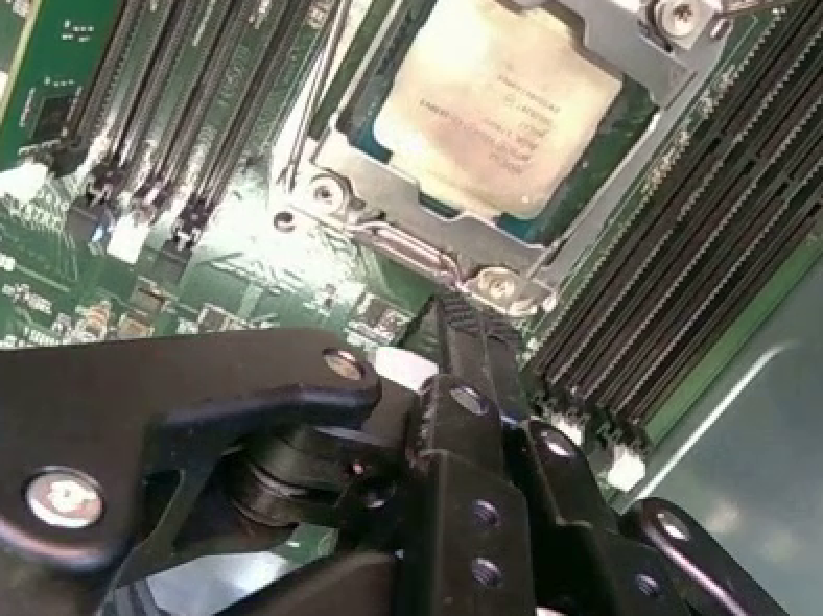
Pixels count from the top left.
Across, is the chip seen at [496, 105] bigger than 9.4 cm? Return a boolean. False
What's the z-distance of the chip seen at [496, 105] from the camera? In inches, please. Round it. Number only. 7
